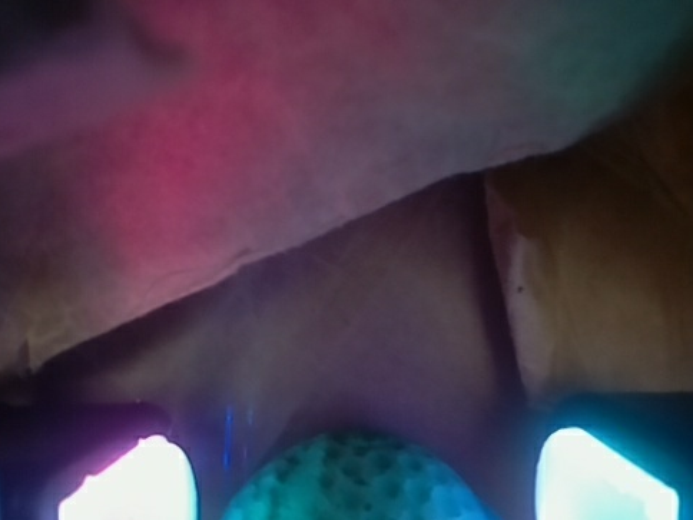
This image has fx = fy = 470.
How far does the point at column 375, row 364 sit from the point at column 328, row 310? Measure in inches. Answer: 0.6 inches.
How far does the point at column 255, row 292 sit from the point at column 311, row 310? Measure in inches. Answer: 0.5 inches.
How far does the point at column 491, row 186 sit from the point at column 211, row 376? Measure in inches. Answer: 3.1 inches.
